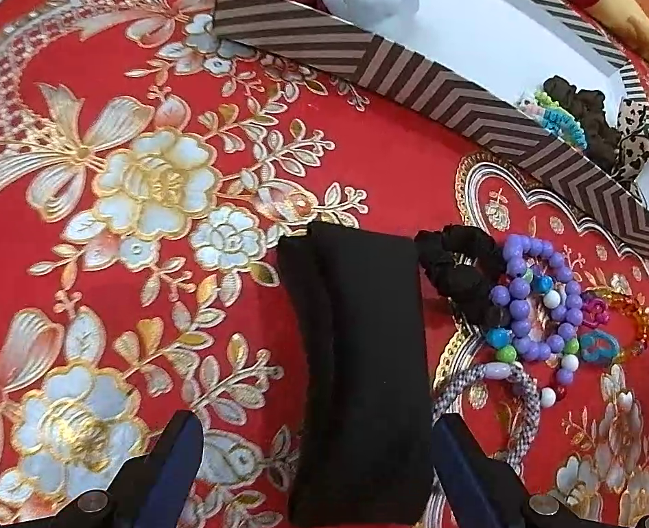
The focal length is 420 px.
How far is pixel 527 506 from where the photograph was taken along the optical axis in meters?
0.068

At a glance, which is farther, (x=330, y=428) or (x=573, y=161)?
(x=573, y=161)

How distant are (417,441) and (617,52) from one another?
1.390 feet

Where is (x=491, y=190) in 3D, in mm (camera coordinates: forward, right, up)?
(214, 89, 41)

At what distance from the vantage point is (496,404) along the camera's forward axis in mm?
173

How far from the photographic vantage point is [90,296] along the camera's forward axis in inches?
5.49

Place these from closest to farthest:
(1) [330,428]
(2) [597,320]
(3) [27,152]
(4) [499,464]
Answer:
1. (4) [499,464]
2. (1) [330,428]
3. (3) [27,152]
4. (2) [597,320]

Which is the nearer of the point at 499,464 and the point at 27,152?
the point at 499,464

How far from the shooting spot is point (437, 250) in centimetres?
16.5

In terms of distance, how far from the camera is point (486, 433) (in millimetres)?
167

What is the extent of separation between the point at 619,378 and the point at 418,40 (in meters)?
0.244

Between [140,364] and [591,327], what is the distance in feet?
0.720

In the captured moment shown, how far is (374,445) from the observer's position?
0.412 feet

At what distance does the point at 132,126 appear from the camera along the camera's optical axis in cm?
16.7

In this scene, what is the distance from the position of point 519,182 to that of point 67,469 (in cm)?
26.0

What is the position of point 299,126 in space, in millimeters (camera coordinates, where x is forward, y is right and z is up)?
(191, -11, 64)

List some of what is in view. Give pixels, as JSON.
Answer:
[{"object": "grey-white cord ring", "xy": [520, 412]}, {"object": "black scrunchie", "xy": [459, 260]}]

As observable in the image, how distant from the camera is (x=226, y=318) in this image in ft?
0.498
